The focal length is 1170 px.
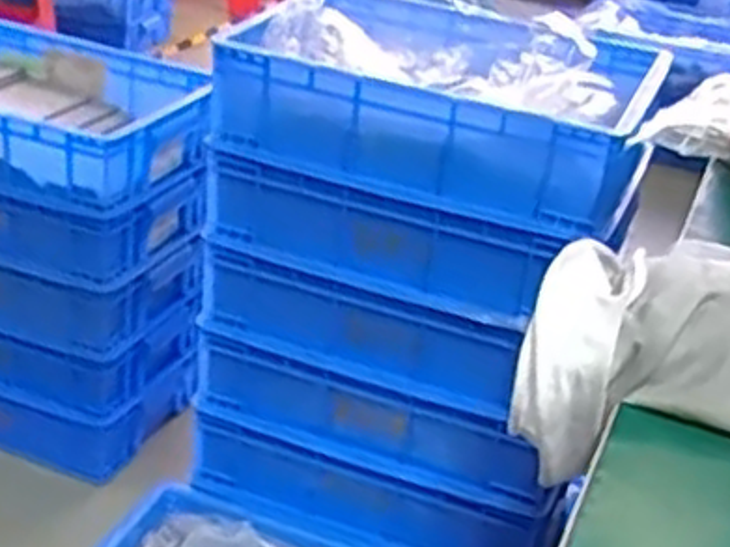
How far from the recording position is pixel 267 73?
1058mm

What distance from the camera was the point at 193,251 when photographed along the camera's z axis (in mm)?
1544

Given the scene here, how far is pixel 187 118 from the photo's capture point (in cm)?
148.1

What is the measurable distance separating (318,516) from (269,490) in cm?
5.9

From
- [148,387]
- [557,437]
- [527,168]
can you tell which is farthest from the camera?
[148,387]

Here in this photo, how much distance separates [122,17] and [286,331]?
6.054ft

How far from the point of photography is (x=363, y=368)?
1.16 m

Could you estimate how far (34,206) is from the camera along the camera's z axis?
4.583 feet

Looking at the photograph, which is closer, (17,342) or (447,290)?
(447,290)

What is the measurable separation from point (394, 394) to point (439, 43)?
369 mm

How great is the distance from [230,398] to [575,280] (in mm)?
689

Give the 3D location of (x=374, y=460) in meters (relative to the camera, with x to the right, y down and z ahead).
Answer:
(0.010, 0.189, 1.194)

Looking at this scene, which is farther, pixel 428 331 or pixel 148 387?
pixel 148 387

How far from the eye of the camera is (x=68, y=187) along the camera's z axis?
4.486 feet

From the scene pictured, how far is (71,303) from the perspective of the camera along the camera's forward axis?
4.678 feet

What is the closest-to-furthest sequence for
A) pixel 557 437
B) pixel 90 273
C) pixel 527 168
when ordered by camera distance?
pixel 557 437 < pixel 527 168 < pixel 90 273

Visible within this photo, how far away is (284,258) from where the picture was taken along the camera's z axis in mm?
1132

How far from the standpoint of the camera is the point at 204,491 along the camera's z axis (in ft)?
4.17

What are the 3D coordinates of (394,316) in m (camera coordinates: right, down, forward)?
(0.028, 0.041, 1.112)

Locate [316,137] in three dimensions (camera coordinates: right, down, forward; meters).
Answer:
(-0.044, -0.124, 1.062)

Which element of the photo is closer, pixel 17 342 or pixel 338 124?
pixel 338 124

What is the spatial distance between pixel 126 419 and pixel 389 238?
2.040ft

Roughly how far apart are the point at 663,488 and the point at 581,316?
90 mm
